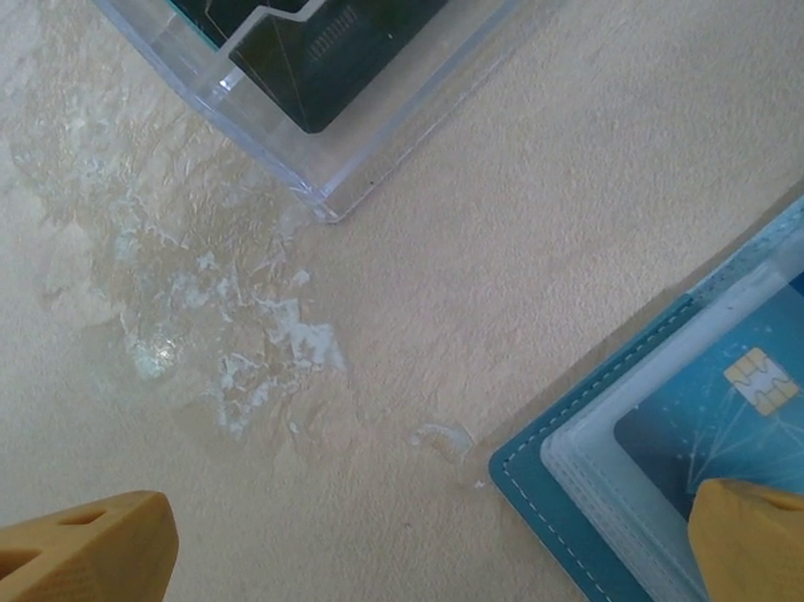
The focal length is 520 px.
If the gripper needs to reach the blue credit card at pixel (759, 411), does it go right or left from the camera's viewpoint?
[A] right
[B] left
=> A
Suppose the picture is shown in a mirror. Does the card holder at pixel (729, 387) then appear on the right?
[A] no
[B] yes
=> A
